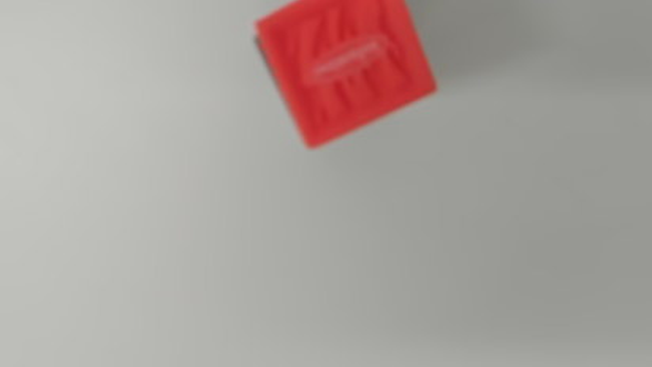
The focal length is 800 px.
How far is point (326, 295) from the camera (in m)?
0.45
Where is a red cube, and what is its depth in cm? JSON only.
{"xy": [342, 49], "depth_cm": 30.9}
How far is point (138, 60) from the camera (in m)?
0.41
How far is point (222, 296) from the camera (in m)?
0.45
